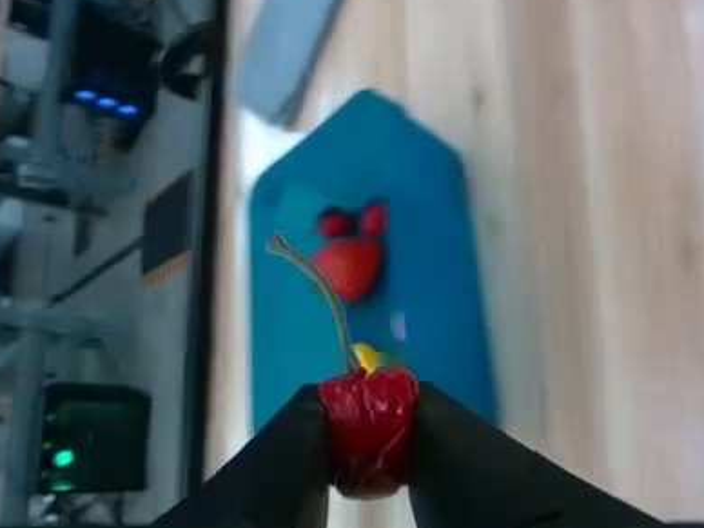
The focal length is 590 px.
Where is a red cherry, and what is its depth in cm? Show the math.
Location: (369, 400)
Edges: (365, 373), (384, 493)
Span in pixels = sqrt((384 - 365)^2 + (493 - 373)^2) = 121 px
Physical span: about 2.0 cm
Depth = focal length * physical span / span in pixels = 590 * 2.0 / 121 = 9.8 cm
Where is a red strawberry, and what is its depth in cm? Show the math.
Location: (349, 258)
Edges: (336, 241), (372, 287)
Span in pixels = sqrt((372 - 336)^2 + (287 - 241)^2) = 58 px
Physical span: about 3.5 cm
Depth = focal length * physical span / span in pixels = 590 * 3.5 / 58 = 35.6 cm
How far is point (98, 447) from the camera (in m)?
2.692
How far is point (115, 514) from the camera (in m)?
2.901
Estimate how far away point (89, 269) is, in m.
4.060
